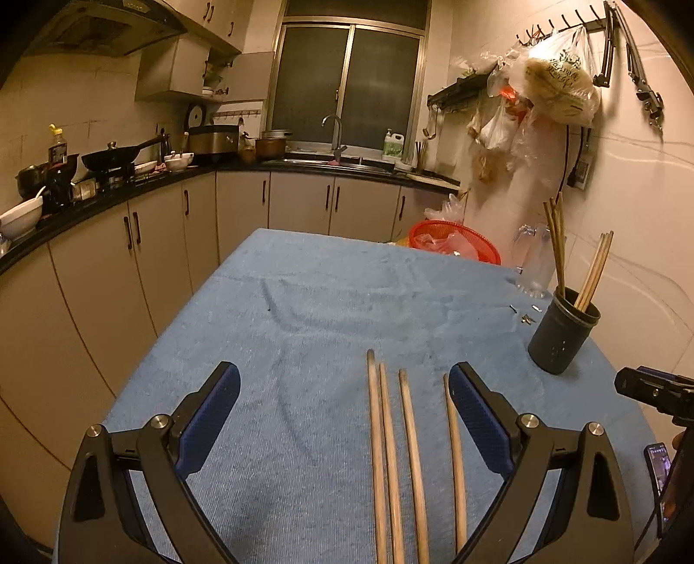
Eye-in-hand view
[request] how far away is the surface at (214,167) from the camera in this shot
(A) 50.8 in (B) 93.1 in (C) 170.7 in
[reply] A
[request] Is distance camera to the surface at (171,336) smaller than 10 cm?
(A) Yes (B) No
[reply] B
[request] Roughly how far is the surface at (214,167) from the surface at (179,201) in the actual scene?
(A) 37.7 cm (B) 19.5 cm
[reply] A
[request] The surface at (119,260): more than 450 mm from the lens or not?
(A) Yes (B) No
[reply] A
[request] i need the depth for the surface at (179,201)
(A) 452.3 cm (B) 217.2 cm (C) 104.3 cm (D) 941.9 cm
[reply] C
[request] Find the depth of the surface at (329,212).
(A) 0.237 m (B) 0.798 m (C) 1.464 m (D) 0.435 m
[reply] C
